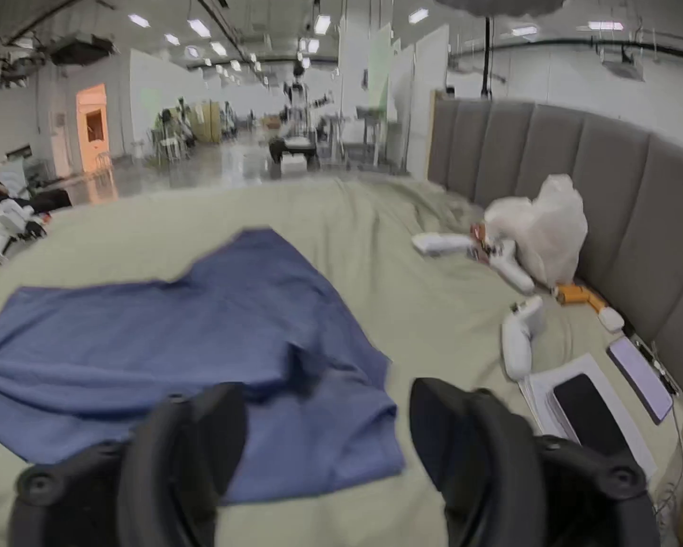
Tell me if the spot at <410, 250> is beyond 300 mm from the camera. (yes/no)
Yes
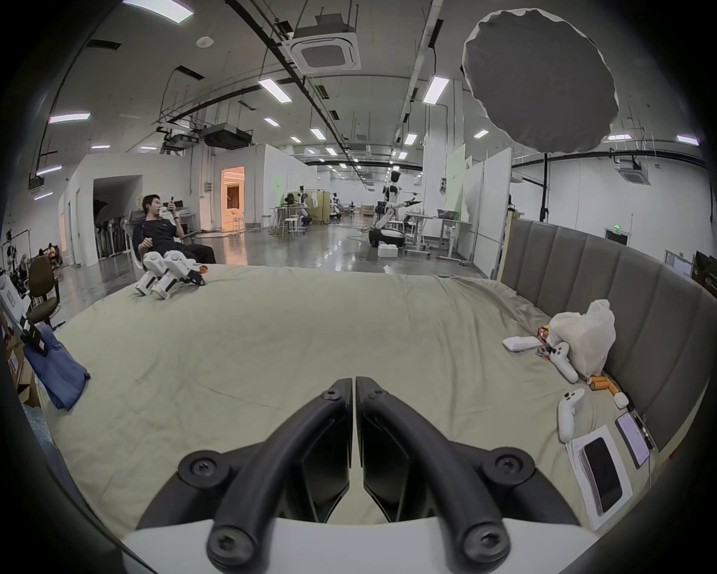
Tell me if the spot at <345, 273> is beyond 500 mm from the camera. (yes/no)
Yes
